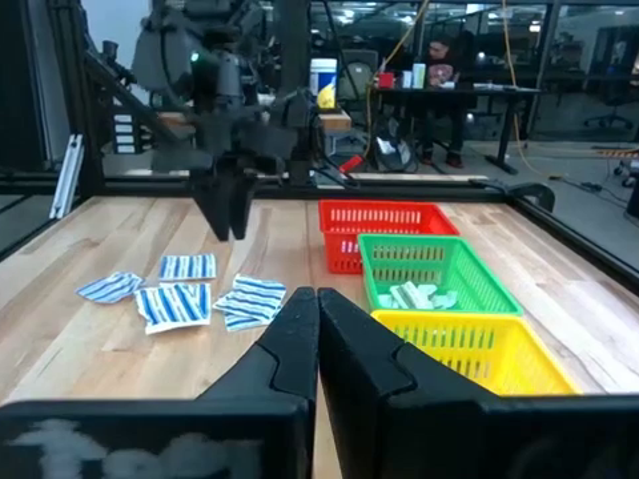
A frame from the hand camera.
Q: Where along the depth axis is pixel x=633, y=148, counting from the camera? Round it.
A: 436 cm.
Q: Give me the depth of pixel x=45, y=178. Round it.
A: 74 cm.
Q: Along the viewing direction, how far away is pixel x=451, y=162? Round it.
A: 434 cm.
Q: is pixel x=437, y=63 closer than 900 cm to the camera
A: Yes.
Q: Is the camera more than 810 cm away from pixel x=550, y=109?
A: No.
